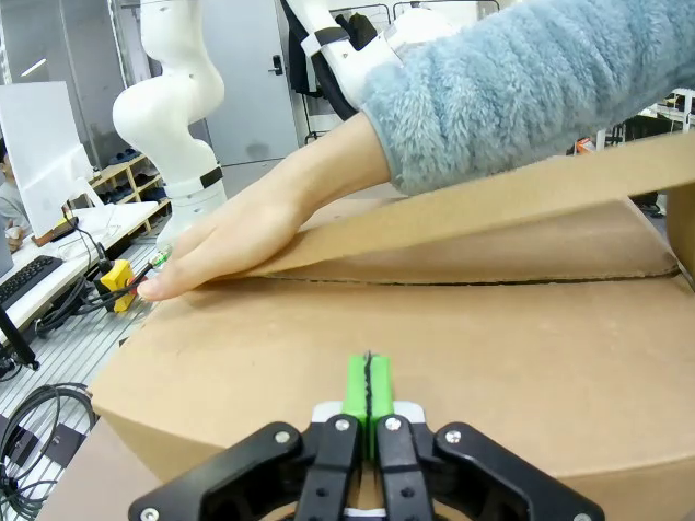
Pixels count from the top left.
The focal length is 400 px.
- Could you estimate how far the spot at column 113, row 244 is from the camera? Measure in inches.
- Looks like 34.4 in.
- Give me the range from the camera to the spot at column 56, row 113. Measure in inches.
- It's roughly 35.3 in from the lens.
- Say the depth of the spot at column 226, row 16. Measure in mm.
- Somewhere near 3195 mm.
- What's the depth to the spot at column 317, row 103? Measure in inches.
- Roughly 157.0 in.
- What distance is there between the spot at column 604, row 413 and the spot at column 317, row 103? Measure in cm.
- About 426.4 cm, straight-line.
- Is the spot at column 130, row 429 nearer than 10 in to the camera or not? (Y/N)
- Y
